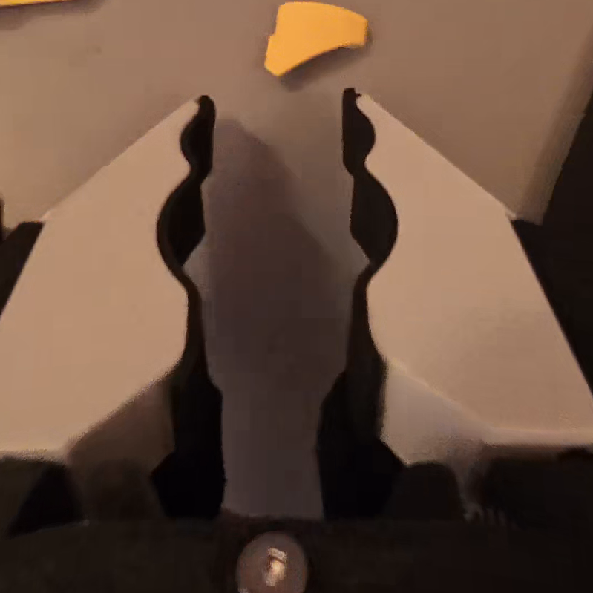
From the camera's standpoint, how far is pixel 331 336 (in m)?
0.160

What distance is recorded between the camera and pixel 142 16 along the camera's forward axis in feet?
0.498

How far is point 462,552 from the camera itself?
58mm

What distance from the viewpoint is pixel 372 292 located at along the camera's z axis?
8.4cm

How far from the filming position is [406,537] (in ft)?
0.192

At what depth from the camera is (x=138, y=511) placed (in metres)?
0.063

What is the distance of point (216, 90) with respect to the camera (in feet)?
0.508
